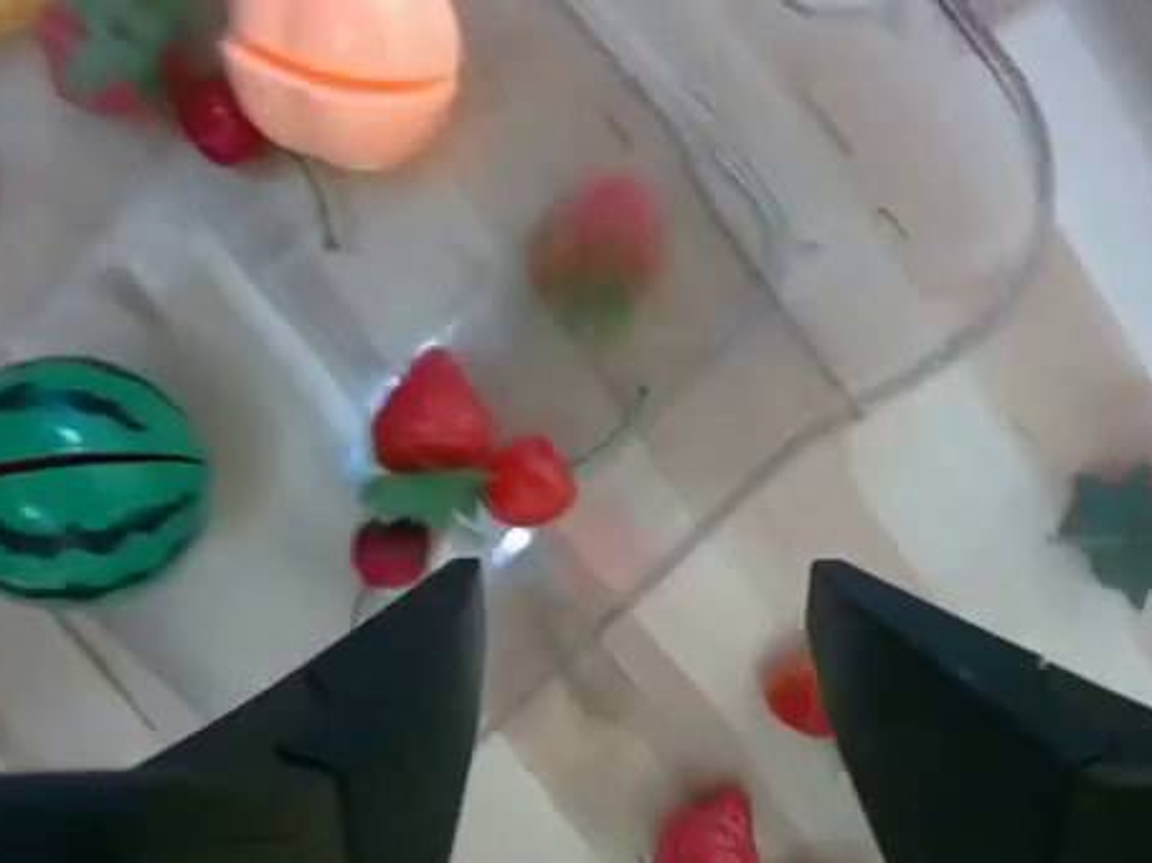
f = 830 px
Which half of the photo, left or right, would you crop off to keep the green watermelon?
right
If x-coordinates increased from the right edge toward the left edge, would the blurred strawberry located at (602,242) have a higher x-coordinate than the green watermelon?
no
